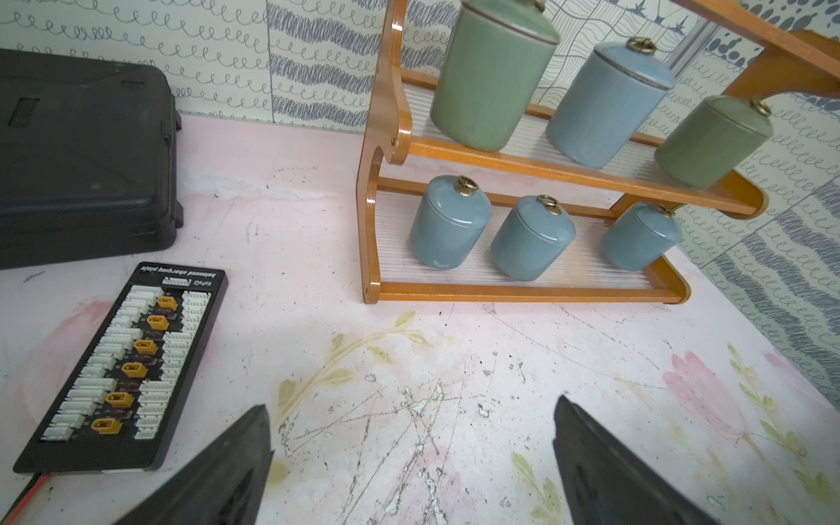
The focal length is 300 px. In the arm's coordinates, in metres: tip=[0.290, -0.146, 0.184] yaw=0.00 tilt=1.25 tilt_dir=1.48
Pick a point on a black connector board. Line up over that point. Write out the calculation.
Black connector board: pixel (123, 363)
Going straight down, the gripper lands at: (351, 498)
Offset right in the image ≈ -0.174 m
Offset up in the image ≈ 0.064 m
Image right, in the arm's axes = (cos(yaw), sin(yaw)) = (cos(0.00), sin(0.00)) = (1.000, 0.000)
Image up, in the arm's axes = (-sin(yaw), cos(yaw)) = (0.000, 1.000)
Move = offset right × image right + offset up × image up = -0.174 × (1.000, 0.000) + 0.064 × (0.000, 1.000) = (-0.174, 0.064) m
New position = tip + move = (0.290, -0.146) + (-0.174, 0.064) = (0.116, -0.082) m
Length of the move = √((-0.174)² + 0.064²) = 0.185 m
Lined up to begin with (within 0.02 m)? 0.185 ≥ 0.02, so no
